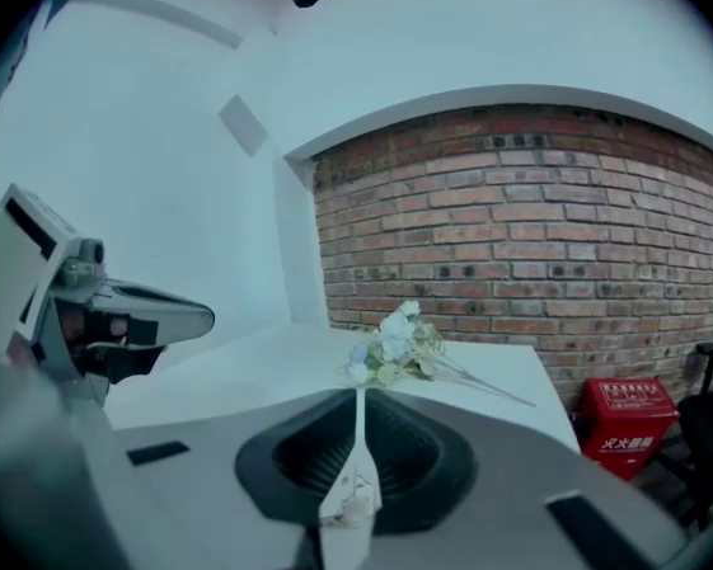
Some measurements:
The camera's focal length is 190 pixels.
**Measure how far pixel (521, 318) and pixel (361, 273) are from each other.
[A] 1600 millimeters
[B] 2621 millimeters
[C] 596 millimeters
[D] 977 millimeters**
C

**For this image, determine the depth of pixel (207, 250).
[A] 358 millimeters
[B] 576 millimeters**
B

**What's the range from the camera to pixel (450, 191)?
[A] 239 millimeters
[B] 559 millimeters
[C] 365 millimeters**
B

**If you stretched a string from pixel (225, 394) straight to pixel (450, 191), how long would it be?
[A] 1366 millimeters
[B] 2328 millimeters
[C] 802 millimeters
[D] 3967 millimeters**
C

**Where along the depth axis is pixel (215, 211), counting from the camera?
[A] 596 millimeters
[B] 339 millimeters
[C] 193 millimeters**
A

